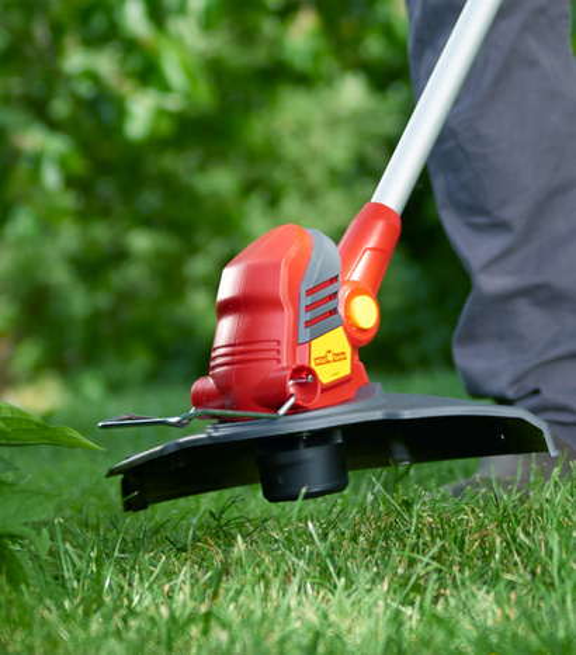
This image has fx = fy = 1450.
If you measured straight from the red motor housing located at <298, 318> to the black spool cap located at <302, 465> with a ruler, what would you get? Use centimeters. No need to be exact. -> 11cm.
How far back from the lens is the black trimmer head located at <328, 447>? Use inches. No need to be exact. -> 39in.
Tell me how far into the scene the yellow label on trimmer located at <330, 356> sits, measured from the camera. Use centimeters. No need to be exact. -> 104cm.
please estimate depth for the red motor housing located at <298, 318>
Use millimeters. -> 1028mm.
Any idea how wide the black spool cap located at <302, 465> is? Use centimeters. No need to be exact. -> 6cm.
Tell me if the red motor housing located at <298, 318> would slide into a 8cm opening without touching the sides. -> Nope.
